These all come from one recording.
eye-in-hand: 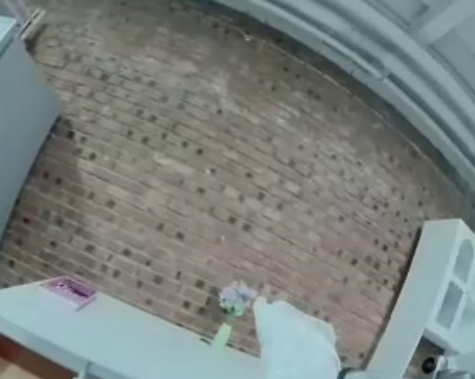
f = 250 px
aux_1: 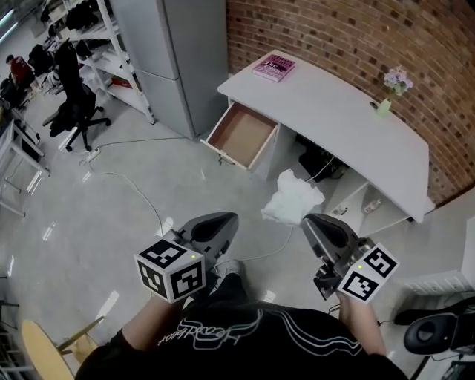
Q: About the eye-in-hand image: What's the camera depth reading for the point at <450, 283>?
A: About 129 cm
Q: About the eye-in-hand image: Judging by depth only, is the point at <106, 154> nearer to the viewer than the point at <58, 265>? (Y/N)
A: N
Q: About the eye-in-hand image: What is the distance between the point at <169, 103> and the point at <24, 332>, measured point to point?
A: About 127 cm
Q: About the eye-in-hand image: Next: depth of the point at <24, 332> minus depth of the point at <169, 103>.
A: About -92 cm
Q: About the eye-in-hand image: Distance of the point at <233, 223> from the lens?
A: About 134 cm
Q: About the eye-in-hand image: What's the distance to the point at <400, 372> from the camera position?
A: About 106 cm
